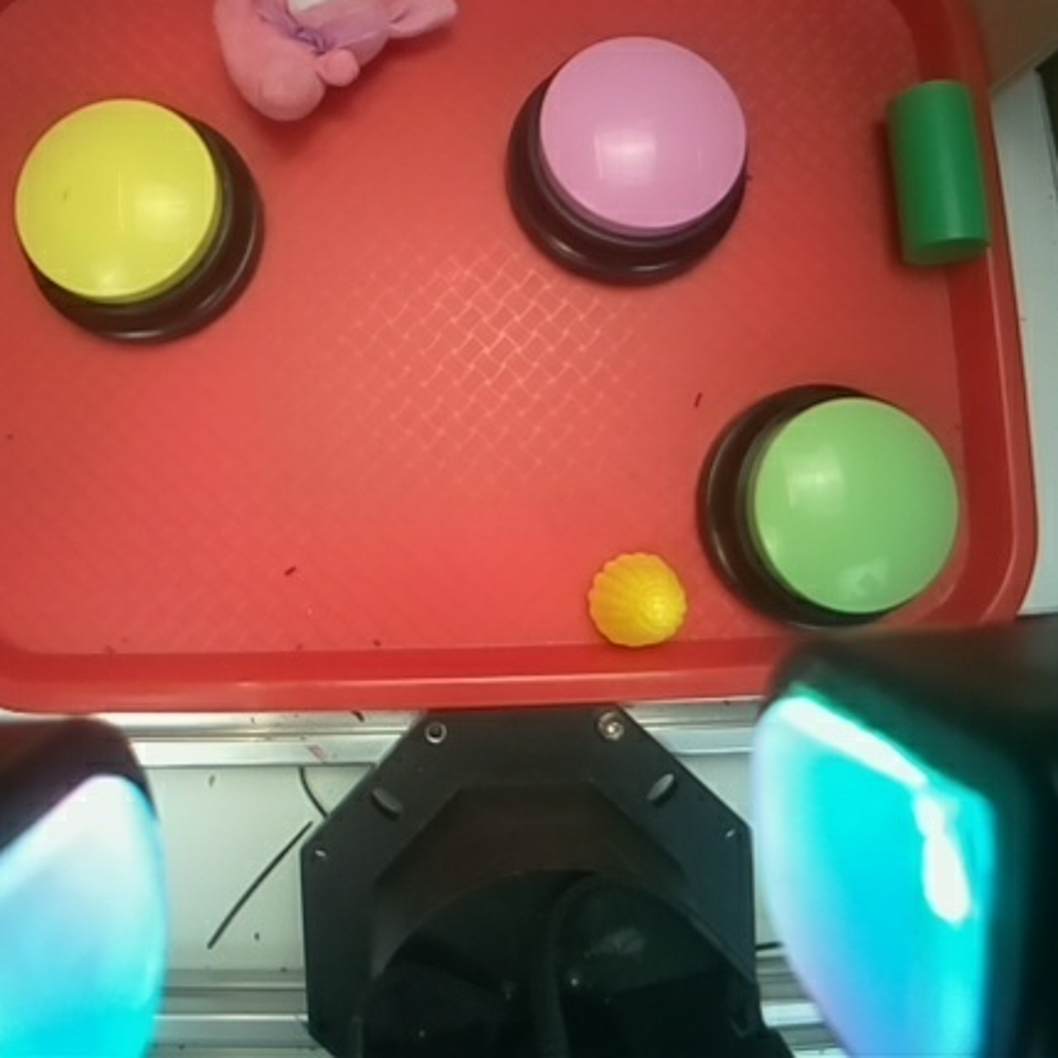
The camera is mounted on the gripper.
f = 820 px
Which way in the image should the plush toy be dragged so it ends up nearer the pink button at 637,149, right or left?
right
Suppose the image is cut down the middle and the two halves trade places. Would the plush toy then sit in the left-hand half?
no
